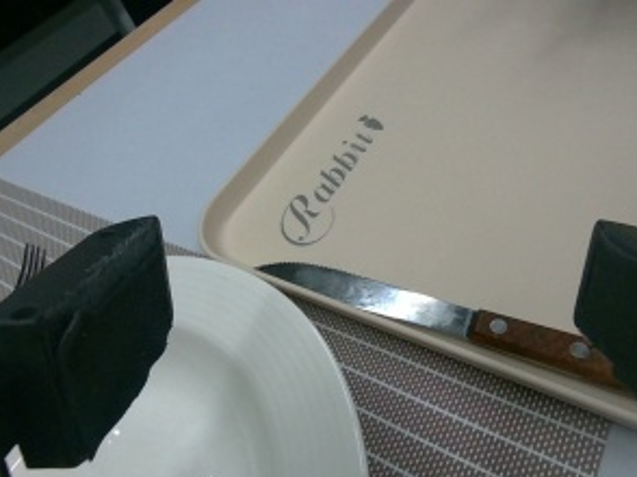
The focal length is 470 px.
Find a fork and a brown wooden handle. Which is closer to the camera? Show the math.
Fork: at (35, 254), depth ≈ 28.8 cm
Brown wooden handle: at (544, 345), depth ≈ 16.4 cm
Compare the depths: 16.4 < 28.8
Closer: brown wooden handle
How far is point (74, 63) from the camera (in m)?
1.635
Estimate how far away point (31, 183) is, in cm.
34.8
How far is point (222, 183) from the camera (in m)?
0.289
